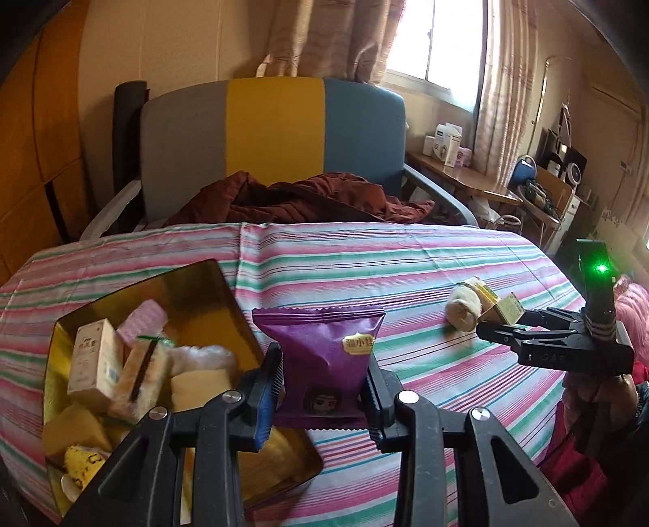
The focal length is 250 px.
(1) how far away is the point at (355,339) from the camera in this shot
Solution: 0.092 m
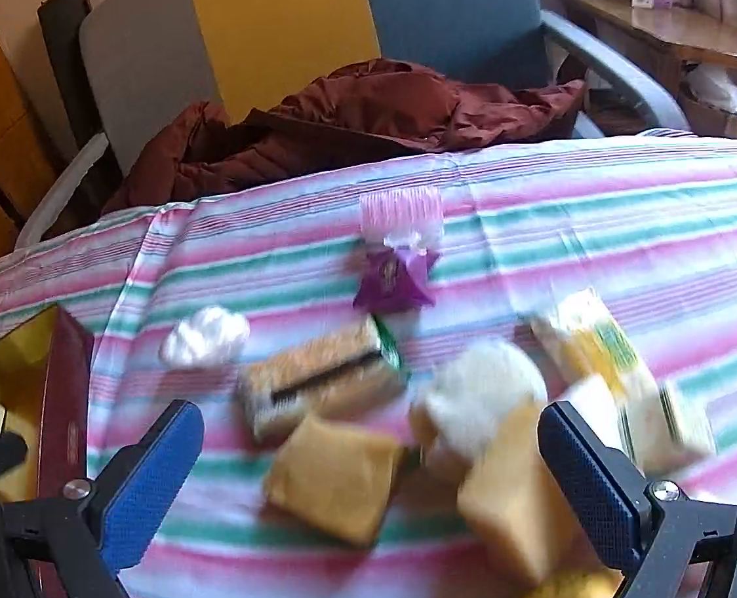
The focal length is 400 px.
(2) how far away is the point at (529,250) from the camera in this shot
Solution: 0.295 m
